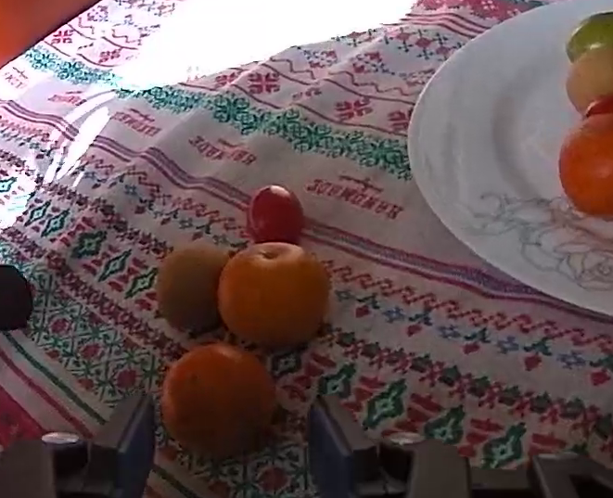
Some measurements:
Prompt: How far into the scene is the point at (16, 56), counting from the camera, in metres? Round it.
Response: 0.43 metres

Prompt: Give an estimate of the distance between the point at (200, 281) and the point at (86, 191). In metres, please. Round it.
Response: 0.11 metres

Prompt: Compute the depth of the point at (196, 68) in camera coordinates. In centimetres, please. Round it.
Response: 36 centimetres

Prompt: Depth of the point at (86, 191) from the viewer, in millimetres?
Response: 293 millimetres

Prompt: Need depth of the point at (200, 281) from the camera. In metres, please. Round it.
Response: 0.21 metres

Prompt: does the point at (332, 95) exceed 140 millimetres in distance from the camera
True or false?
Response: true

